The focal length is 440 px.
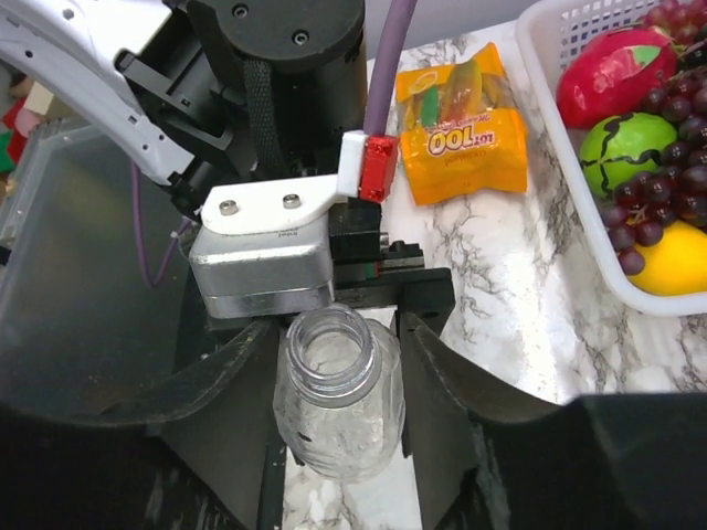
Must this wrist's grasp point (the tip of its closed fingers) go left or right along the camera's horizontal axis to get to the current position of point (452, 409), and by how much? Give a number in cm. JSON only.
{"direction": "right", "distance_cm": 2.2}

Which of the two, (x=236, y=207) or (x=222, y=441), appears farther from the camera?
(x=236, y=207)

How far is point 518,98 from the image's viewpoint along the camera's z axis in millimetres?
533

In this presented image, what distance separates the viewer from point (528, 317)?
0.424 m

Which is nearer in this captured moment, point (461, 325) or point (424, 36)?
point (461, 325)

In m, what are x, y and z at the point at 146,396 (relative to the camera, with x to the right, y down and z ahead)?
(-0.041, 0.025, 0.084)

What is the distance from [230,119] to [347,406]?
6.40 inches

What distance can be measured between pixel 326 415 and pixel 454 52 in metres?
0.588

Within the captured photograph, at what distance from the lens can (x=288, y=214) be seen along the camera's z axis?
13.0 cm

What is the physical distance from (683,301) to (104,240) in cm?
73.2

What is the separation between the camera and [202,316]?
54.9 centimetres

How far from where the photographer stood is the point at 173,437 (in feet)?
0.211

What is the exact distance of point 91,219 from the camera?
70.7cm

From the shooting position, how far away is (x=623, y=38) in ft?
1.318

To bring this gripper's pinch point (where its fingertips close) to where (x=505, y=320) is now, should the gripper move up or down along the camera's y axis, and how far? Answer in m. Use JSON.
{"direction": "down", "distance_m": 0.034}

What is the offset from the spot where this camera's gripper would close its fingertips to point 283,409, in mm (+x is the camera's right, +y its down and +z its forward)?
(-21, 33, 11)

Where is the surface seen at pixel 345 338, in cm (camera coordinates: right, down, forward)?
(-0.4, 2.6, 15.8)

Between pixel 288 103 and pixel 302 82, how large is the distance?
0.013 m

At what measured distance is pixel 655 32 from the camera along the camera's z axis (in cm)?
39.9

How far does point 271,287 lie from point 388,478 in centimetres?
34.1

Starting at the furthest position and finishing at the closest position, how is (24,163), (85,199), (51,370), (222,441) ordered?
(24,163), (85,199), (51,370), (222,441)

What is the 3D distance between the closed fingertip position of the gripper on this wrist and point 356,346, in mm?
14

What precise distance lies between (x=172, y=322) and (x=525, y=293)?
43.1 centimetres

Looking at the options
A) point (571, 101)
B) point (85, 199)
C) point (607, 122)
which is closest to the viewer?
point (607, 122)

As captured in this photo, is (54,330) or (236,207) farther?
(54,330)

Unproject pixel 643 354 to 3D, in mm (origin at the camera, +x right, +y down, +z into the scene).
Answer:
(254, 78, 380)

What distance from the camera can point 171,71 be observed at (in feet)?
0.763
